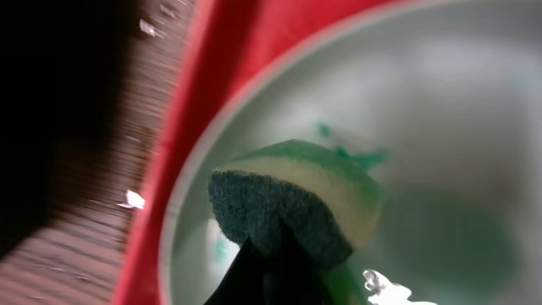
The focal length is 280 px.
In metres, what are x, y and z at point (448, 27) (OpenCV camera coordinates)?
(0.059, -0.042, 0.090)

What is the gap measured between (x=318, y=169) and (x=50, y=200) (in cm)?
11.3

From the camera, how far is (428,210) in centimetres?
10.2

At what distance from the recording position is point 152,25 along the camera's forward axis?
0.319ft

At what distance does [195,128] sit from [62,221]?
0.077m

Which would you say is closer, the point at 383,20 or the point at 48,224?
the point at 383,20

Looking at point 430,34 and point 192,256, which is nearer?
point 430,34

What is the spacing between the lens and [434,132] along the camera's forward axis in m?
0.098

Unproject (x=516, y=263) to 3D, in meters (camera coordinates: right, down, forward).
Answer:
(0.096, 0.043, 0.107)

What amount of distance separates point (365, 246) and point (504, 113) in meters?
0.068

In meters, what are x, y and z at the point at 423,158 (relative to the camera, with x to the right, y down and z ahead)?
(0.056, 0.002, 0.100)

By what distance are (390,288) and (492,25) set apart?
101 millimetres

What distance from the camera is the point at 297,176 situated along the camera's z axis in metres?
0.094

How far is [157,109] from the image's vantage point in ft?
0.343

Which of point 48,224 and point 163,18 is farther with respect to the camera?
point 48,224

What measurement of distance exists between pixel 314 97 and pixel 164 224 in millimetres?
74

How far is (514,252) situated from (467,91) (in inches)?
2.65

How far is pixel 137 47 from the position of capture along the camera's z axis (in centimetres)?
10.0

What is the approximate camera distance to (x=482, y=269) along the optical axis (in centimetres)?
10.7

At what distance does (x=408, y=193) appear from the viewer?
101 mm

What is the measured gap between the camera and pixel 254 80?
0.321 feet
